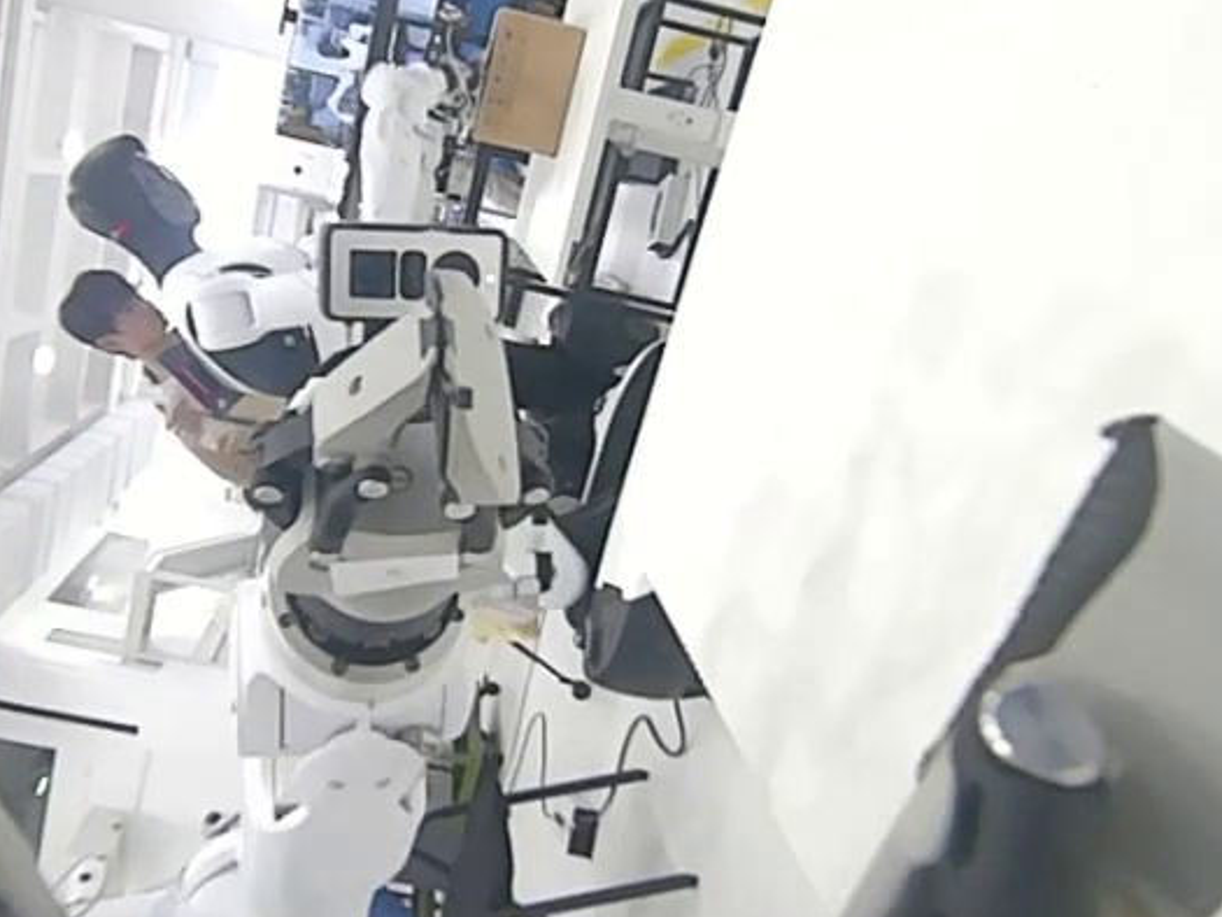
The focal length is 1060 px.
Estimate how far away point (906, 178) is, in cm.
42.1
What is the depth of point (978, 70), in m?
0.383
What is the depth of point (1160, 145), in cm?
27.7
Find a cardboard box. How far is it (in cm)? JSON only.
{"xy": [527, 75], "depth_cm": 182.4}
